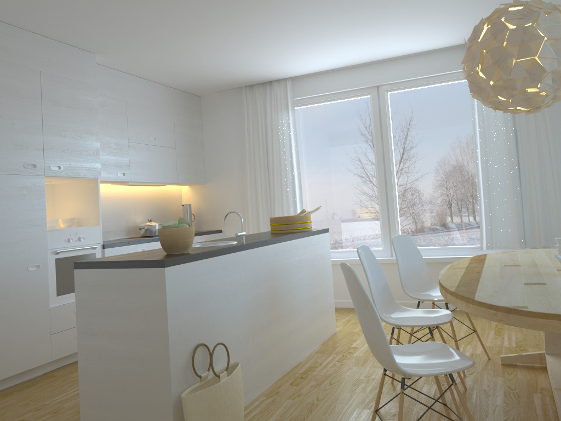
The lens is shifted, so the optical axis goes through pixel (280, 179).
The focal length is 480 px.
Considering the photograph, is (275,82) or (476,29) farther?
(275,82)

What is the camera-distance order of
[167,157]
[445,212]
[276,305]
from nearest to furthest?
[276,305] < [445,212] < [167,157]

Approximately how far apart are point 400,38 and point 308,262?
91.6 inches

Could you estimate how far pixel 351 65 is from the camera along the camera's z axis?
5518mm

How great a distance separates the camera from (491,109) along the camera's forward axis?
482 cm

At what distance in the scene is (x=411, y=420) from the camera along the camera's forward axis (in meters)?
2.55

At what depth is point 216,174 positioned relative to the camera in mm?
6243

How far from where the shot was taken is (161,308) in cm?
233

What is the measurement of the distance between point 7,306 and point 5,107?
4.79 feet

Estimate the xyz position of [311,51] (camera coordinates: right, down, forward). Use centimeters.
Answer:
(31, -128, 484)

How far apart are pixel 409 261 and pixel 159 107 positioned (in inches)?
133

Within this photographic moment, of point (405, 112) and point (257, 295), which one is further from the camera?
point (405, 112)

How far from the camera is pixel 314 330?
398 cm

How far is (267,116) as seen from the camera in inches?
231

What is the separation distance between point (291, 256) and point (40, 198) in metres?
2.02

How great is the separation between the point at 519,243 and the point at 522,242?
0.13 ft

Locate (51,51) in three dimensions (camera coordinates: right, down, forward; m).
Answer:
(-1.91, -1.07, 4.03)

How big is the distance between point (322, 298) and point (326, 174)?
1881 millimetres

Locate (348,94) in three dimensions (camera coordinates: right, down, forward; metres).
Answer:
(0.79, -0.98, 5.59)

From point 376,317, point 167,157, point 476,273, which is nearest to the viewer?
point 376,317

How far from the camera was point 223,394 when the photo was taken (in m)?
2.42

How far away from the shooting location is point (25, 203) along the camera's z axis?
12.1ft

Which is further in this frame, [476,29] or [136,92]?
[136,92]
